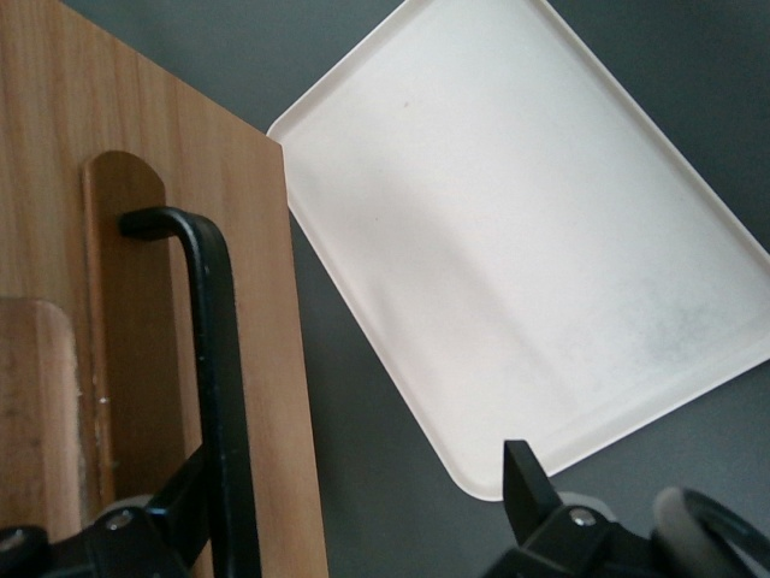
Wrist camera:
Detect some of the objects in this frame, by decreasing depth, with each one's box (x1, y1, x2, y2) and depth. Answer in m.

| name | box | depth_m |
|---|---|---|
| white plastic tray | [268, 0, 770, 500] | 0.365 |
| wooden cabinet door | [0, 0, 327, 577] | 0.147 |

